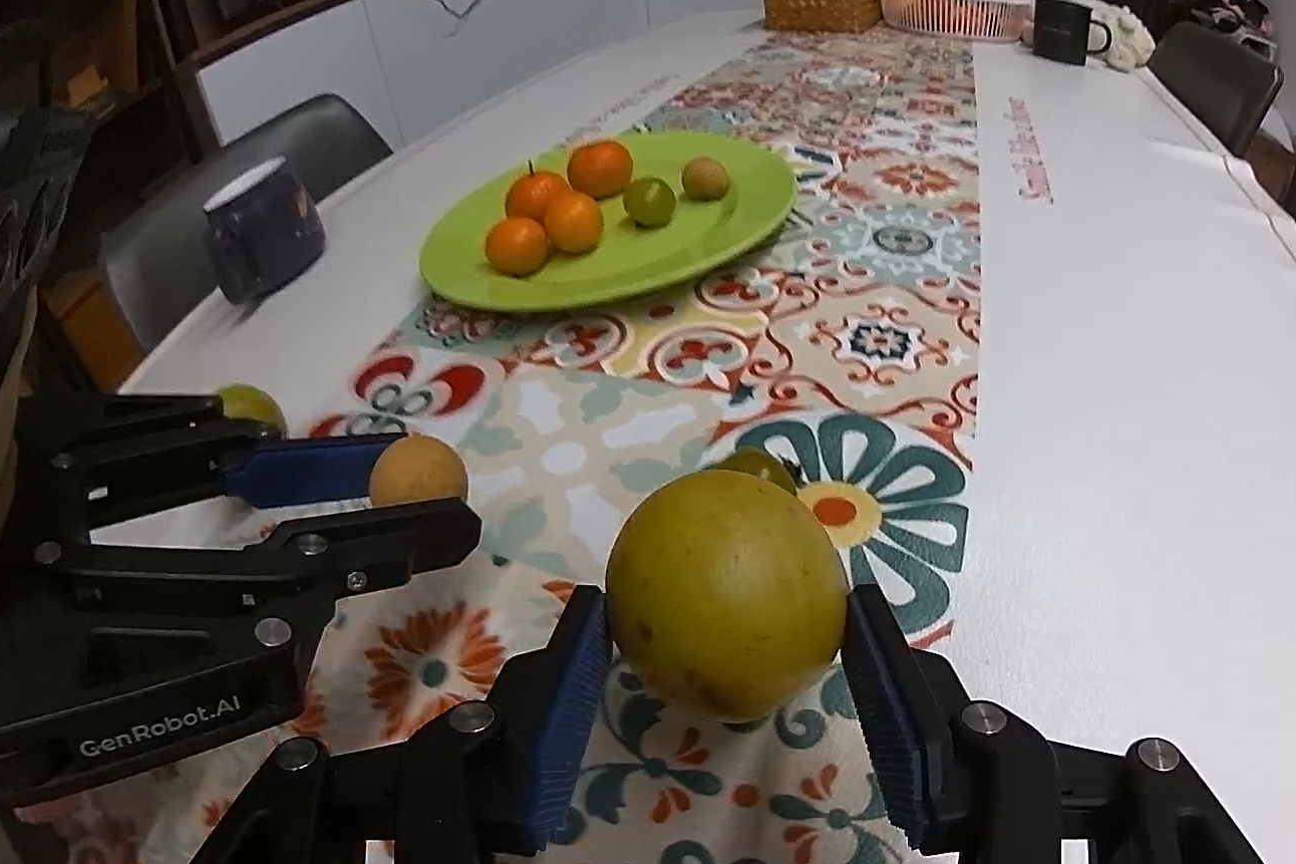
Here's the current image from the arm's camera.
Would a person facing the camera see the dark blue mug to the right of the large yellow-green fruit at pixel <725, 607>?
Yes
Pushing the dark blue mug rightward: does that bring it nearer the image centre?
Yes
